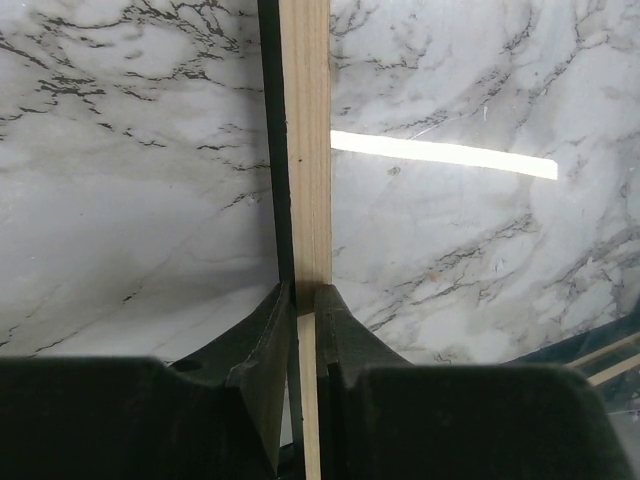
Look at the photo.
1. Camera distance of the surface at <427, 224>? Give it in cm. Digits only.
18.8
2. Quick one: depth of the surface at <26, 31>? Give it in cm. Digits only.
9.9
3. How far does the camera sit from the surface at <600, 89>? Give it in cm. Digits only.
20.0
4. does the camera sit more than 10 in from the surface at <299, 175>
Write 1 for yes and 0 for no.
0
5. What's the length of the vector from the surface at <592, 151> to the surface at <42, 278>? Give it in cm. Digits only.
26.8
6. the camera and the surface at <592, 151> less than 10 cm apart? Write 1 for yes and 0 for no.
0
